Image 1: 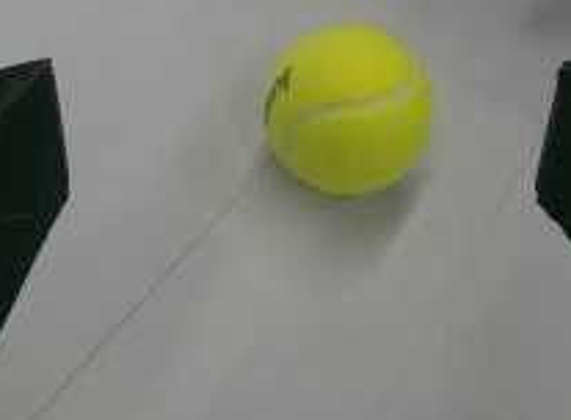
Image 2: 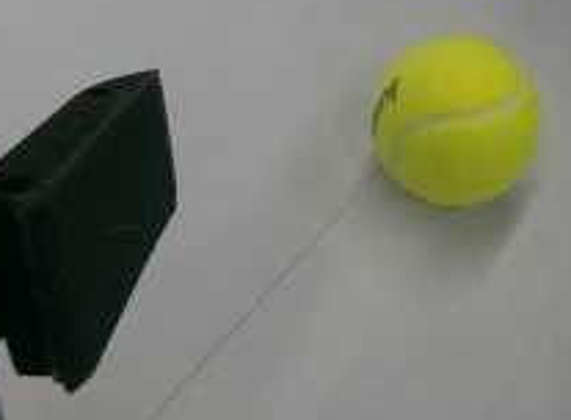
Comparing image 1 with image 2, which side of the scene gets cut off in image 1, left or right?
left
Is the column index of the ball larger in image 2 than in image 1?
yes
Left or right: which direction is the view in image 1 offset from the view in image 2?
right
